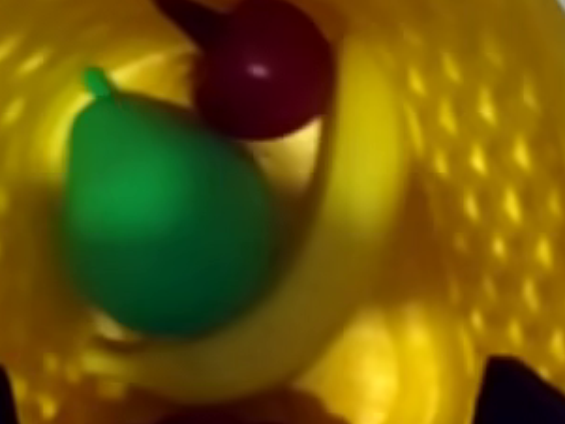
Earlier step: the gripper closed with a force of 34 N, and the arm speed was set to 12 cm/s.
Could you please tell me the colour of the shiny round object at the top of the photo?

The shiny round object is dark red.

Please tell me the depth of the banana at column 327, row 256 as seen from the camera. Report lengths in millimeters. A rough figure will do.

231 mm

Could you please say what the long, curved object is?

The long, curved object is a banana.

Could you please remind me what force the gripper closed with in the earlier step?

34 N

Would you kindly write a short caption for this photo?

A green pear, a yellow banana and a dark red round object rest together in a yellow basket.

distance from camera to the green pear at column 164, row 218? Report lengths in millimeters. A rough figure will do.

201 mm

The yellow basket at column 564, row 154 nearer to the lens than the small red fruit at column 267, row 66? Write 1 for yes and 0 for no.

1

